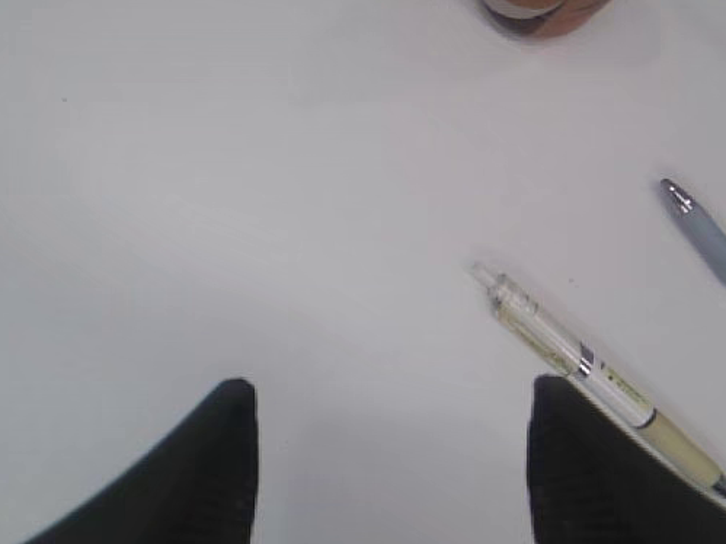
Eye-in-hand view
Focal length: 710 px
Operator: What's the distance from my viewpoint to the surface at (173, 422)?
Robot: roughly 28.1 centimeters
Operator: What's the distance from my viewpoint to the surface at (533, 179)?
Robot: roughly 30.5 centimeters
Operator: What's the distance from my viewpoint to the surface at (668, 202)?
Robot: roughly 31.3 centimeters
Operator: What's the distance from my viewpoint to the surface at (523, 306)?
Robot: roughly 29.2 centimeters
Operator: What's the distance from my viewpoint to the surface at (301, 197)?
Robot: roughly 29.0 centimeters
